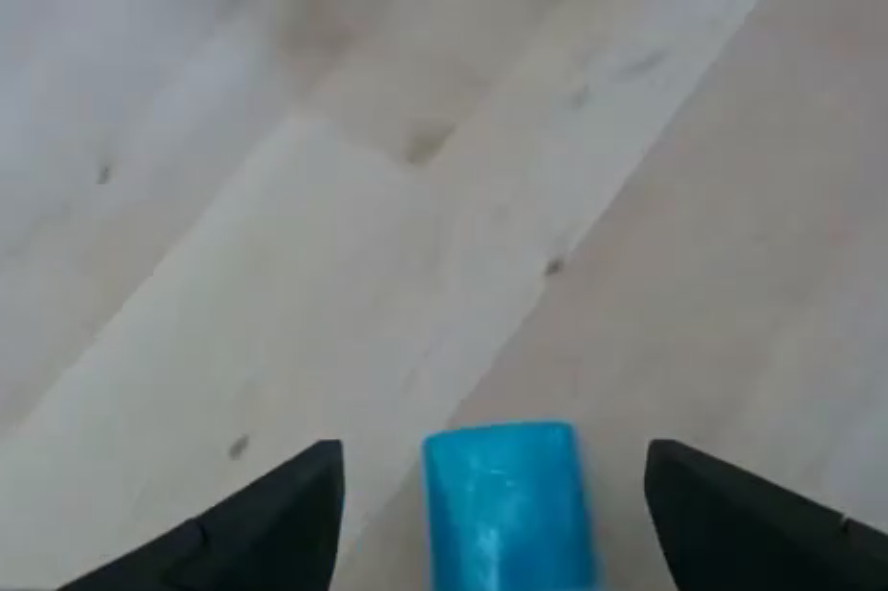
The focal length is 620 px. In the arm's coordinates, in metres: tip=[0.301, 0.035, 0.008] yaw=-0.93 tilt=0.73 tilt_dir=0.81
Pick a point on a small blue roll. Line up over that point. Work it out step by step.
Small blue roll: at (513, 522)
Spot straight below the gripper: (491, 460)
Offset right in the image: about 0.004 m
Offset up in the image: about -0.012 m
Image right, in the arm's axes = (cos(yaw), sin(yaw)) = (cos(-0.93), sin(-0.93)) = (0.598, -0.802)
Image up, in the arm's axes = (-sin(yaw), cos(yaw)) = (0.802, 0.598)
Move = offset right * image right + offset up * image up = 0.004 * (0.598, -0.802) + (-0.012) * (0.802, 0.598) = (-0.007, -0.010) m
New position = tip + move = (0.301, 0.035) + (-0.007, -0.010) = (0.294, 0.025) m
Length of the move = sqrt((-0.007)^2 + (-0.010)^2) = 0.012 m
Already lined up (within 0.02 m)? 0.012 < 0.02, so yes
